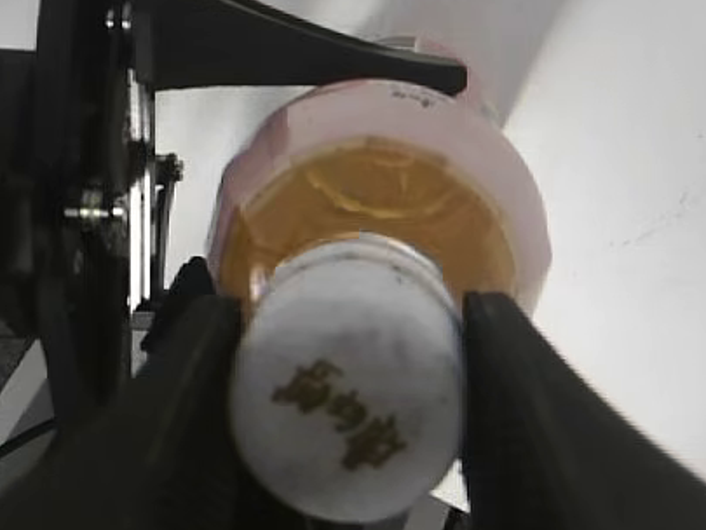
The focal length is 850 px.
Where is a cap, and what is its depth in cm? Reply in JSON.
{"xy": [346, 400], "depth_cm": 10.2}
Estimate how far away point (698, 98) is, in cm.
29.5
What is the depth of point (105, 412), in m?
0.087
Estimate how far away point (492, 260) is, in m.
0.142
